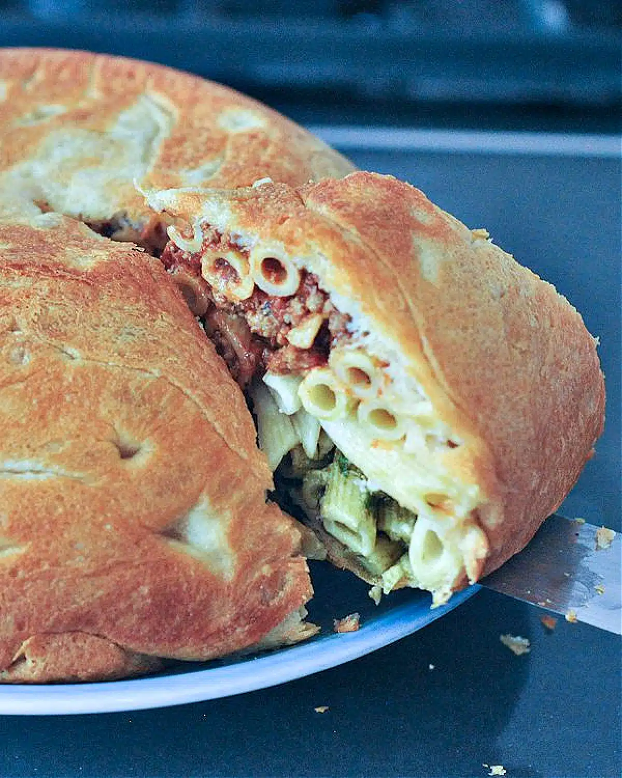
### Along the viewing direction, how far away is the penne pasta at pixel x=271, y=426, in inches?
The depth is 15.8 inches.

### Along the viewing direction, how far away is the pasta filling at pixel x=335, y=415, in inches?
The depth is 15.1 inches.

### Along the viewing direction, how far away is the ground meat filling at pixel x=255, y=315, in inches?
The depth is 15.6 inches.

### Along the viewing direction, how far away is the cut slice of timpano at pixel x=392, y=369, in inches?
The depth is 14.6 inches.

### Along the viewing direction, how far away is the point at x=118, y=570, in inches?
The depth is 14.2 inches.

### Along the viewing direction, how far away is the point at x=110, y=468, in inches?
The depth is 14.3 inches.

